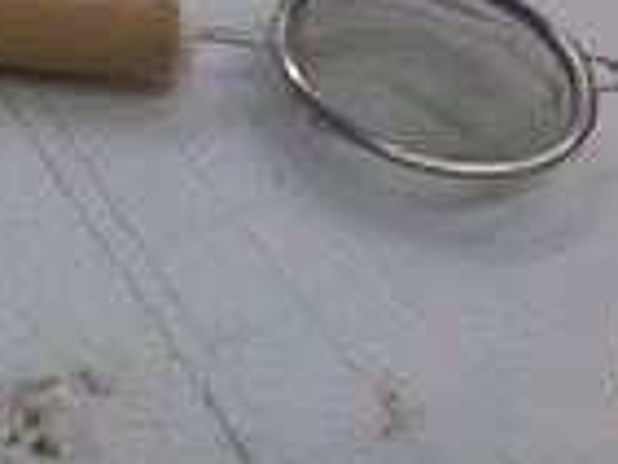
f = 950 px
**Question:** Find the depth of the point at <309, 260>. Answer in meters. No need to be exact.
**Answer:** 0.18m

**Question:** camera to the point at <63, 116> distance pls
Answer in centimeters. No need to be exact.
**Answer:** 19cm

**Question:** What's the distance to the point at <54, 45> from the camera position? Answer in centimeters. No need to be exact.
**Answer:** 19cm

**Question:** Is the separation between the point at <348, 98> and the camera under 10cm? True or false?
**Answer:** false

